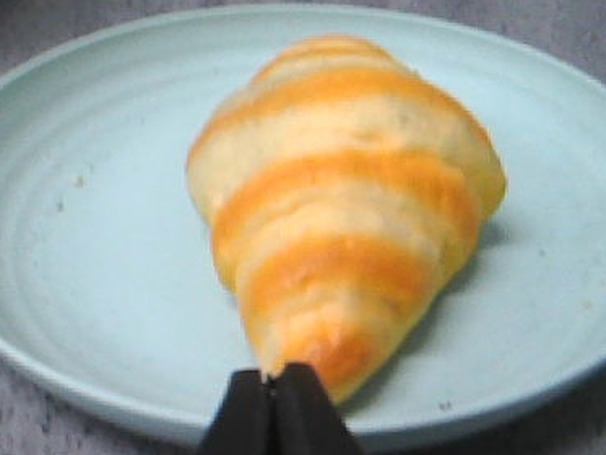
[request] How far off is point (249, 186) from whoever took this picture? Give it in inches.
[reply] 7.6 inches.
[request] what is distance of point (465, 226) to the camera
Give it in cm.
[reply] 20.0 centimeters.
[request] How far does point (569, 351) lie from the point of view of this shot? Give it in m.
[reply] 0.191 meters.
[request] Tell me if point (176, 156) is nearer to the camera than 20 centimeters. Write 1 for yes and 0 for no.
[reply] 0
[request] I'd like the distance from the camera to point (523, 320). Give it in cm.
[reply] 20.1 centimeters.
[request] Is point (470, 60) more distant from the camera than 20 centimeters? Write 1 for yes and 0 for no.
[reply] 1
